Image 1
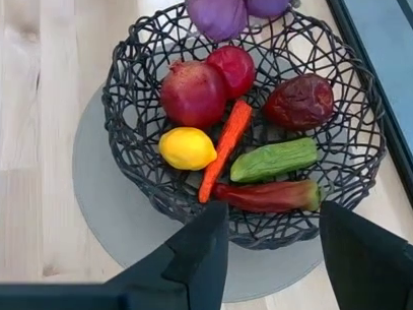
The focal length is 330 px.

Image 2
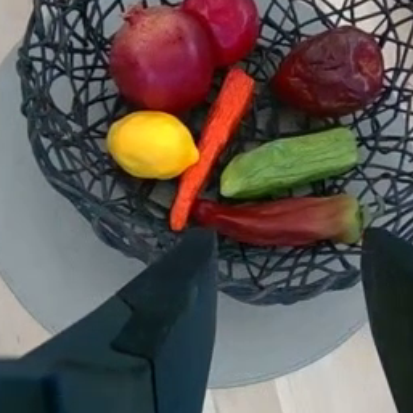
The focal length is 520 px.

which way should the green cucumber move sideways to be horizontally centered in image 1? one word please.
Left.

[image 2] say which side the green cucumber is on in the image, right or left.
Right.

